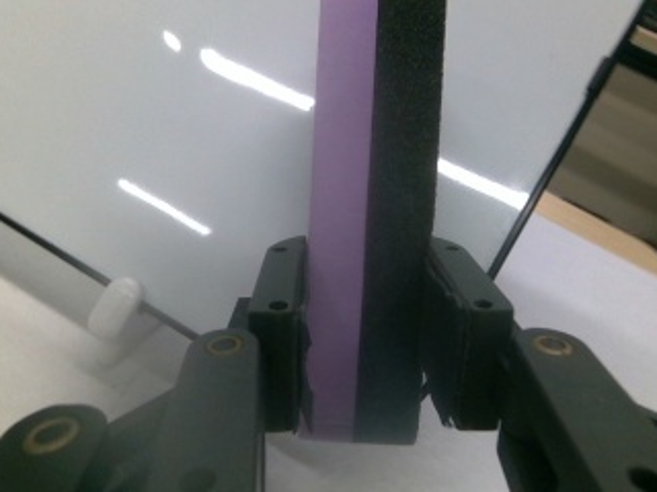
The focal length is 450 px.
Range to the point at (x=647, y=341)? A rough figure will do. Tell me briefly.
Estimated at 28 centimetres.
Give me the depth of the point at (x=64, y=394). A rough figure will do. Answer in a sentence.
It's 15 centimetres away.
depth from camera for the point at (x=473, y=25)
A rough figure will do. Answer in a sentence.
The point at (x=473, y=25) sits about 15 centimetres away.
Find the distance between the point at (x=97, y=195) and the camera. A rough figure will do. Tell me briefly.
16 centimetres, roughly.
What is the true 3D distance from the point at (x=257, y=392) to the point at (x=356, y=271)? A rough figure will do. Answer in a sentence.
That's roughly 4 centimetres.
